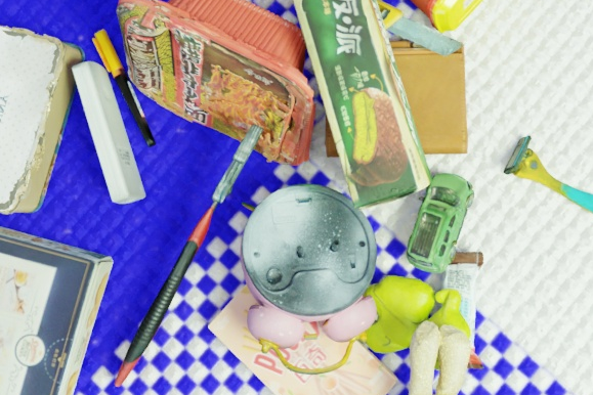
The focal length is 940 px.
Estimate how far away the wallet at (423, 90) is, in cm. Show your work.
Edges: (326, 121), (467, 121)
Real span across the view ≈ 13.0 cm
Span in pixels = 467 - 326 = 141 px
Depth = focal length · real span / span in pixels = 940 · 13.0 / 141 = 86.7 cm
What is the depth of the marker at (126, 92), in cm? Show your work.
Edges: (96, 31), (153, 145)
Real span across the view ≈ 12.1 cm
Span in pixels = √((153 - 96)² + (145 - 31)²) = 127 px
Depth = focal length · real span / span in pixels = 940 · 12.1 / 127 = 89.6 cm
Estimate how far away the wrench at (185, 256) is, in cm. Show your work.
Edges: (256, 124), (117, 386)
Real span across the view ≈ 26.1 cm
Span in pixels = √((256 - 117)² + (386 - 124)²) = 297 px
Depth = focal length · real span / span in pixels = 940 · 26.1 / 297 = 82.6 cm
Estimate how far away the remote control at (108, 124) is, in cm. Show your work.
Edges: (87, 61), (130, 203)
Real span across the view ≈ 13.8 cm
Span in pixels = √((130 - 87)² + (203 - 61)²) = 148 px
Depth = focal length · real span / span in pixels = 940 · 13.8 / 148 = 87.6 cm
